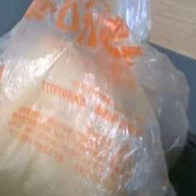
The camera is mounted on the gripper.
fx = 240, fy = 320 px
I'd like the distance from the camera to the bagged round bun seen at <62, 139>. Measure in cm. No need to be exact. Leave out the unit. 8
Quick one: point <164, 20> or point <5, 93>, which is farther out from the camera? point <164, 20>
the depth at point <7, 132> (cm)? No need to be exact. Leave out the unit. 8
